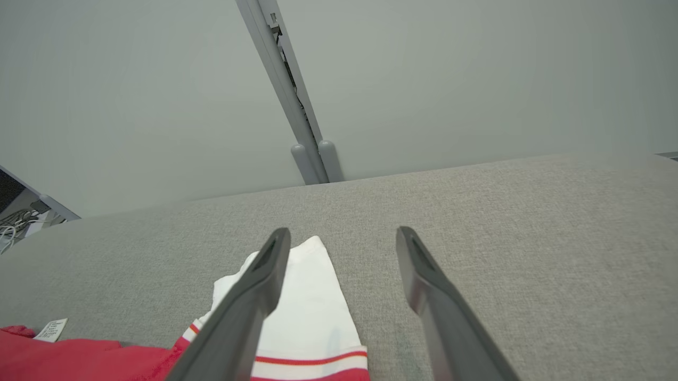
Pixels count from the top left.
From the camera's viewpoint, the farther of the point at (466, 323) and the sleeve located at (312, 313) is the sleeve located at (312, 313).
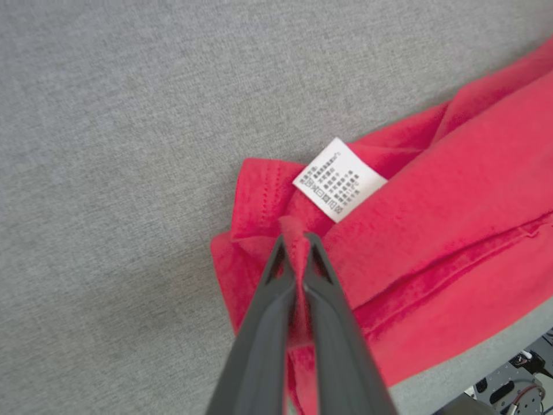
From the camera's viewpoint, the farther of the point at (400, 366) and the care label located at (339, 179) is the point at (400, 366).
